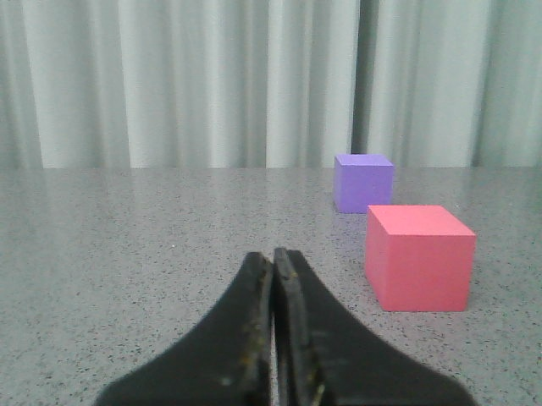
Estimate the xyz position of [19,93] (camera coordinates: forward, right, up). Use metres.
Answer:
(0.683, -0.411, 0.148)

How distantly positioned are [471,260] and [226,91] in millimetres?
493

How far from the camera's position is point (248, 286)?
9.3 centimetres

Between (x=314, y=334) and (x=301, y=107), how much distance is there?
0.660 metres

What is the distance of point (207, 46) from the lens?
664 mm

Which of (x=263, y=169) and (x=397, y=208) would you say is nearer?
(x=397, y=208)

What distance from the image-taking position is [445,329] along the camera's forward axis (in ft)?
0.923

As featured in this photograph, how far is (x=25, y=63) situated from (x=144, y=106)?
0.630 feet

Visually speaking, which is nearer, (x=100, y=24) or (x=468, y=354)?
(x=468, y=354)

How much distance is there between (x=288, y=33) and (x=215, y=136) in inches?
7.99

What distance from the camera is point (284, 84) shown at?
677 mm

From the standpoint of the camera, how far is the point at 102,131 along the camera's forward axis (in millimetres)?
728

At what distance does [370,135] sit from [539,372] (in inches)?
20.25

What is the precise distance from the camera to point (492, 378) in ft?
0.781

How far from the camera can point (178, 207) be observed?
1.680 ft

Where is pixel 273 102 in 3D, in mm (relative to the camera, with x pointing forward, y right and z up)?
(686, 2, 135)

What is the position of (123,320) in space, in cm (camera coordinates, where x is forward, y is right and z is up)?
(28.9, -10.2, -9.5)

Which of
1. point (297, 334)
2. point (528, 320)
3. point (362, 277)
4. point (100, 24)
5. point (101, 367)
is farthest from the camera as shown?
point (100, 24)

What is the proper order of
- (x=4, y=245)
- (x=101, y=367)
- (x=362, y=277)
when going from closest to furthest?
(x=101, y=367) < (x=362, y=277) < (x=4, y=245)

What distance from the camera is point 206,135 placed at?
0.716m

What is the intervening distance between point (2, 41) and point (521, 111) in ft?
2.852

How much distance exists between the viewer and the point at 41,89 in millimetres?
661

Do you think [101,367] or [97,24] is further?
[97,24]
